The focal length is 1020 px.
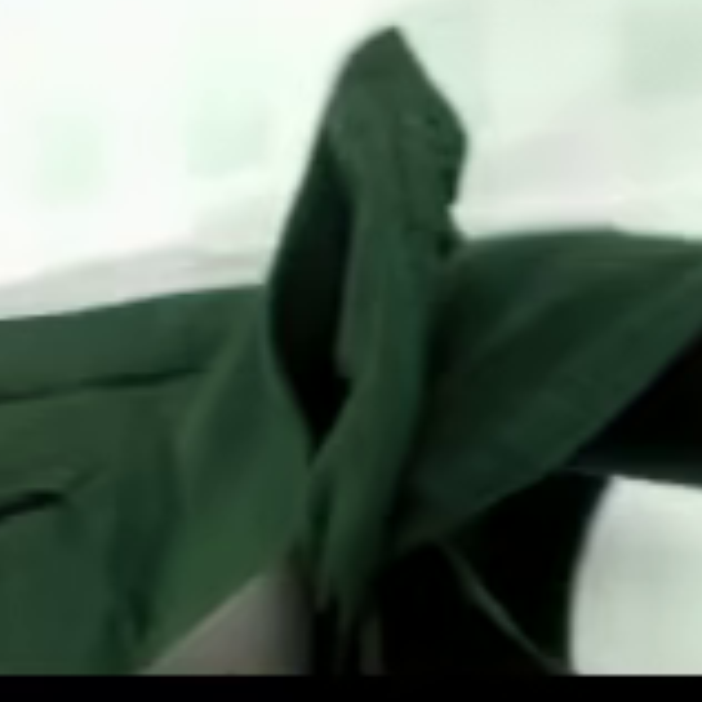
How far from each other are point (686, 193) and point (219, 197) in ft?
0.51

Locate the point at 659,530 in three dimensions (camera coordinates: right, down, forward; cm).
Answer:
(8.2, 4.8, 27.2)

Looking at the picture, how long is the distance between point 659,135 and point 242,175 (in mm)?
138

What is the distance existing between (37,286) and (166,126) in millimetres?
88

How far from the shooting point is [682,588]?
0.889 ft

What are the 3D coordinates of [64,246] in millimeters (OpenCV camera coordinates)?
(-110, -40, 388)

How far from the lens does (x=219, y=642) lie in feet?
0.46

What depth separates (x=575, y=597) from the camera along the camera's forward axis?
0.28 meters

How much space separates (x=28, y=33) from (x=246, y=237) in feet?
0.43

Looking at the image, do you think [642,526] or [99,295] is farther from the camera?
[99,295]

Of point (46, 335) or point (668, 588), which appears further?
point (46, 335)

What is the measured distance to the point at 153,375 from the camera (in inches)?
13.08

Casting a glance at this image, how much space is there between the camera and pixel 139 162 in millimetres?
365

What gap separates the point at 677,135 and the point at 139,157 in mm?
189

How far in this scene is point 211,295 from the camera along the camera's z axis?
0.34 m

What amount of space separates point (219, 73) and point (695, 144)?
6.31 inches

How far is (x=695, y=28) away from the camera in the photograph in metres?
0.26

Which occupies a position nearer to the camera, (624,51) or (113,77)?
(624,51)

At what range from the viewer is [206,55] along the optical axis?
0.35m

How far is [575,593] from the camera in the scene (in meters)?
0.28

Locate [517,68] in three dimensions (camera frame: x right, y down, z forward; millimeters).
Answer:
(47, -80, 288)
